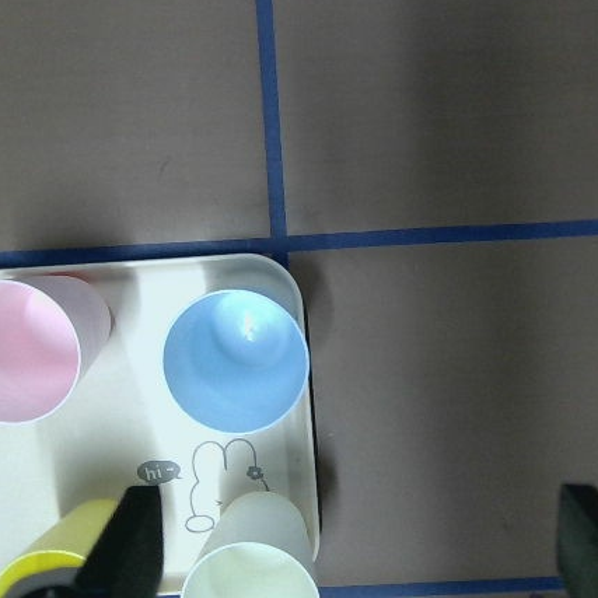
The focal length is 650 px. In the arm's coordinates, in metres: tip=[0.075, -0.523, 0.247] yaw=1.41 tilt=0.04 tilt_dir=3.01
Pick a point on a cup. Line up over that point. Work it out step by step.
Cup: at (235, 353)
Spot straight below the gripper: (339, 324)
Offset right in the image ≈ -0.067 m
Offset up in the image ≈ -0.017 m
Image right, in the arm's axes = (cos(yaw), sin(yaw)) = (cos(1.41), sin(1.41)) = (0.160, 0.987)
Image up, in the arm's axes = (-sin(yaw), cos(yaw)) = (-0.987, 0.160)
Move = offset right · image right + offset up · image up = -0.067 · (0.160, 0.987) + (-0.017) · (-0.987, 0.160) = (0.006, -0.069) m
Target = tip + move = (0.075, -0.523) + (0.006, -0.069) = (0.081, -0.592) m
Length of the move = √(0.006² + (-0.069)²) = 0.069 m
Lined up before moving (within 0.02 m)? 0.069 ≥ 0.02, so no
